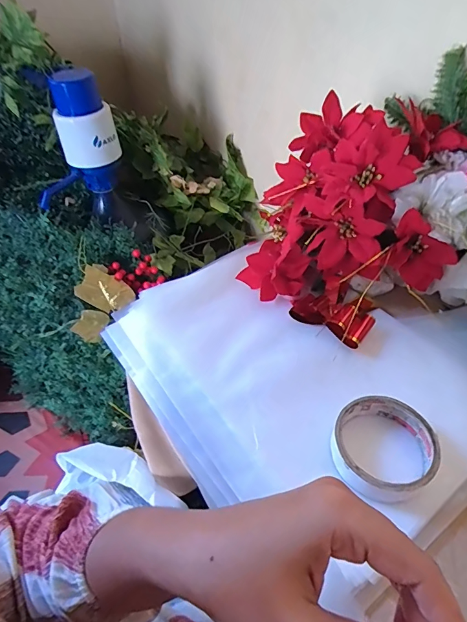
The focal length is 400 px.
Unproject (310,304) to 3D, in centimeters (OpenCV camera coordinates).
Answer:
(9.2, -0.8, 47.7)

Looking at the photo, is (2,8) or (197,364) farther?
(2,8)

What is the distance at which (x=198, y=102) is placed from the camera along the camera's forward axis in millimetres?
1217

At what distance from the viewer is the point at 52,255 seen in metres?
0.854

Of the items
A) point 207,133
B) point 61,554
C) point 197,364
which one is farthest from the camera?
point 207,133

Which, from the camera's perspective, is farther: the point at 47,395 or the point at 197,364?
the point at 47,395

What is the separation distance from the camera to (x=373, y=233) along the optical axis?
451mm

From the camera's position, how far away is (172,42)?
1.148m

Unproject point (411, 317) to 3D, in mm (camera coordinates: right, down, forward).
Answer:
(209, 7, 471)

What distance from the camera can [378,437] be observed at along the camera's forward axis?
1.217 ft

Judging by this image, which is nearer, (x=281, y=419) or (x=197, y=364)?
(x=281, y=419)

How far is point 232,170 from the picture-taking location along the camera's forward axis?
1.170 meters

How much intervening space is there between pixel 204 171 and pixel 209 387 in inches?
37.69

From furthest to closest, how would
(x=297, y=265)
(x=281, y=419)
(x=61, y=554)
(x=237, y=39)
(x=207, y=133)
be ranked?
(x=207, y=133) → (x=237, y=39) → (x=297, y=265) → (x=281, y=419) → (x=61, y=554)

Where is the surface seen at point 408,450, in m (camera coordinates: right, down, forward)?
(0.158, 0.126, 0.361)

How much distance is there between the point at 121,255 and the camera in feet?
2.886

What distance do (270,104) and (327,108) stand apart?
1.637 ft

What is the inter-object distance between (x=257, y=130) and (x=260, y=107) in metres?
0.059

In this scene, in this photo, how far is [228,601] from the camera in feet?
0.537

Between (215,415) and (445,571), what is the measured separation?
218 mm

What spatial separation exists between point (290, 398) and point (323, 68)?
66.4 centimetres

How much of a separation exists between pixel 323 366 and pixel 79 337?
57.8 centimetres

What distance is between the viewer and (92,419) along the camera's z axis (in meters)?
0.848
